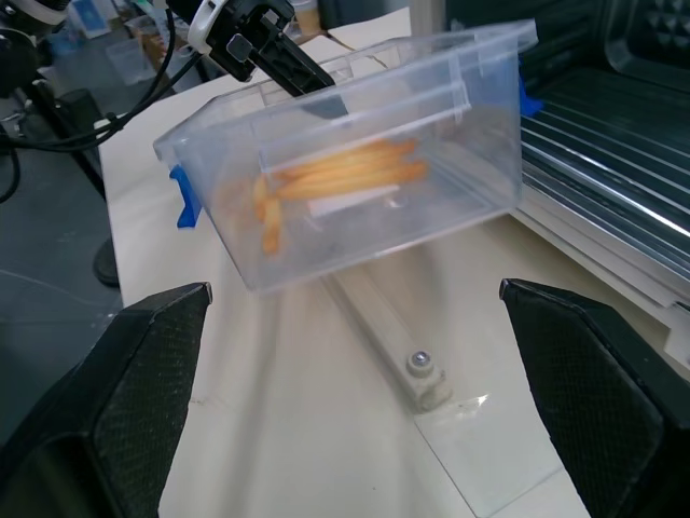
[INFO] depth to point (400, 407): 223 millimeters
[INFO] which farther point (292, 472) or point (537, 370): point (292, 472)
[INFO] est. distance point (436, 427) to point (400, 407): 21 millimeters
[INFO] camera-to-point (302, 93) distance: 304 millimeters
[INFO] nearest to cam (point (436, 427)|point (137, 177)): point (436, 427)
[INFO] direct distance point (302, 93)–point (292, 472): 242 millimeters
[INFO] point (274, 405) depth from viewpoint: 241 millimeters
